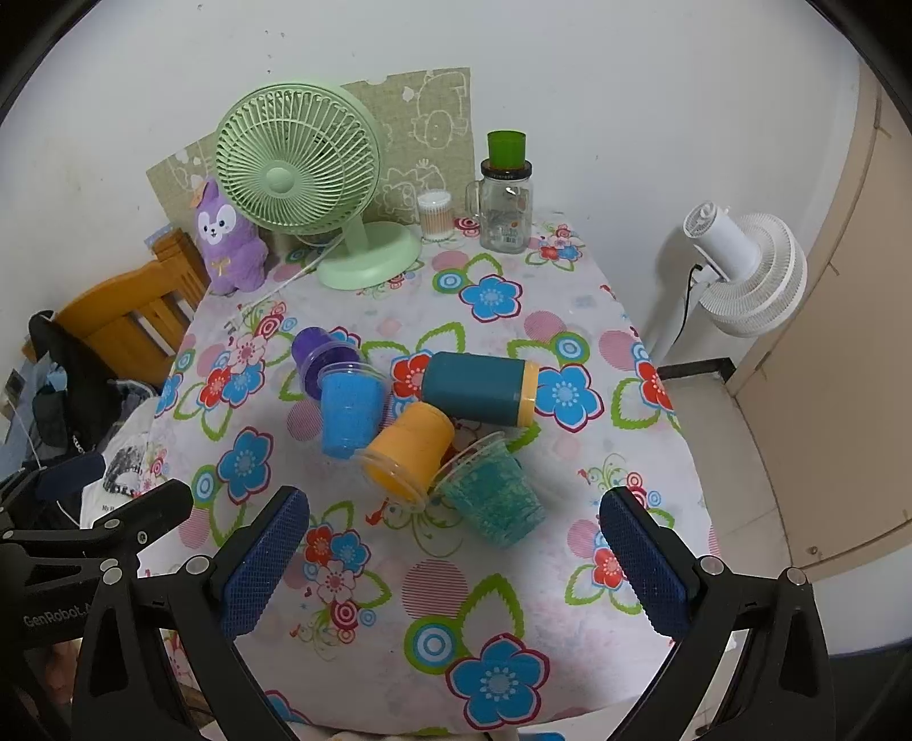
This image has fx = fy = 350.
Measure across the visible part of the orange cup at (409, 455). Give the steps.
True span ~ 9.1 cm
Opposite edges: (383, 488), (444, 413)
Span in pixels = sqrt((444 - 383)**2 + (488 - 413)**2) = 97 px
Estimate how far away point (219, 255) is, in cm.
46.4
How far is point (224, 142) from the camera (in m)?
0.26
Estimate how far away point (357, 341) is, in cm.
43.6
